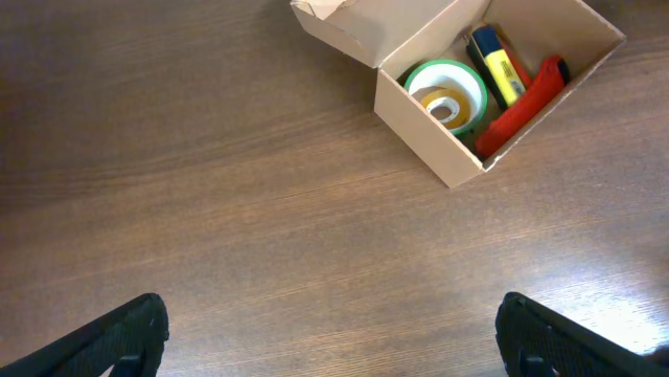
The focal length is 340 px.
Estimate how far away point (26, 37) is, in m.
0.480
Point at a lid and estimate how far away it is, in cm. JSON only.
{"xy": [366, 26], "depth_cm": 34.1}
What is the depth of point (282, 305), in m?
0.389
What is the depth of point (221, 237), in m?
0.408
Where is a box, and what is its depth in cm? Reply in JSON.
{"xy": [395, 32], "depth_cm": 32.9}
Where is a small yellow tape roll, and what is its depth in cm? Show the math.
Location: (446, 98)
Edges: (434, 92), (467, 122)
Size in the image = √((467 - 434)² + (122 - 92)²) = 45 px
True size ≈ 5.4 cm
Distance from the camera = focal length × true size / size in the image = 340 × 5.4 / 45 = 40.8 cm
